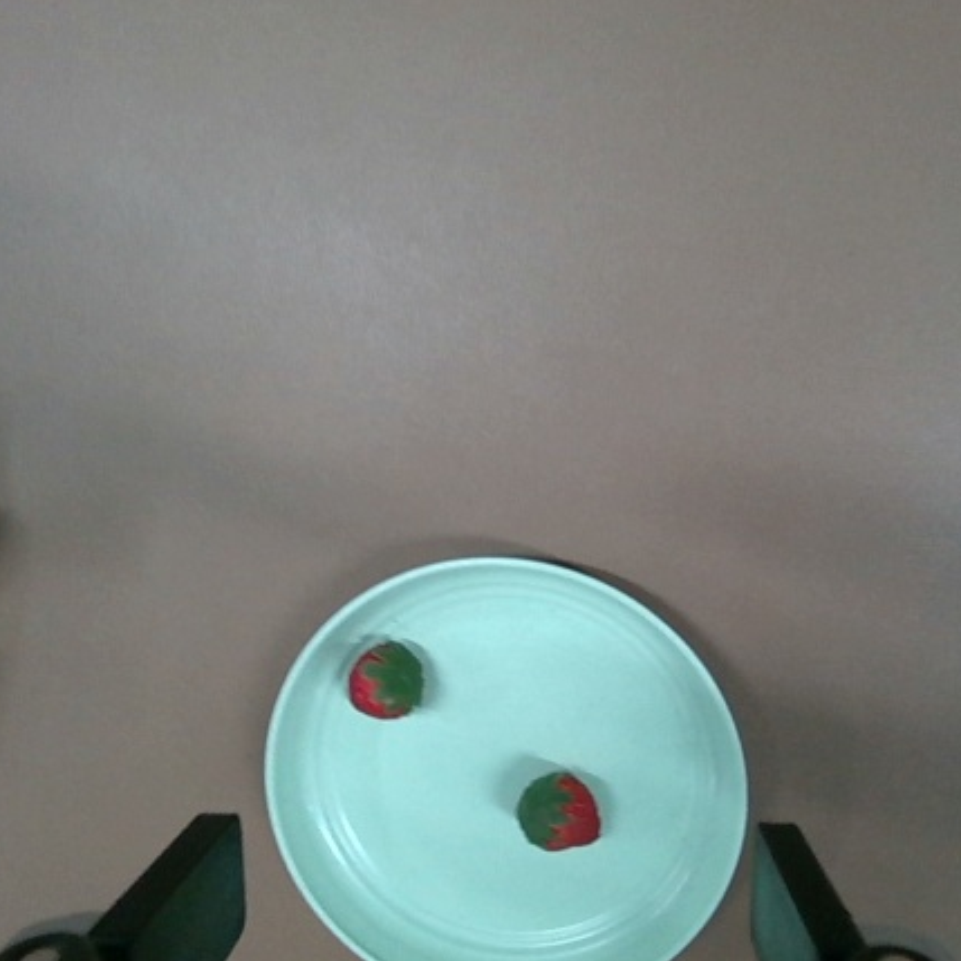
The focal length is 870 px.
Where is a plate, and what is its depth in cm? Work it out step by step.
Location: (366, 890)
Opposite edges: (265, 785), (747, 785)
Size in pixels = 747 - 265 = 482 px
Physical size: about 19.8 cm
Depth = focal length * physical size / size in pixels = 870 * 19.8 / 482 = 35.7 cm
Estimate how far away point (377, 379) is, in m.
0.353
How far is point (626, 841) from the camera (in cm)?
36.9
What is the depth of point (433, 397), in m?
0.352
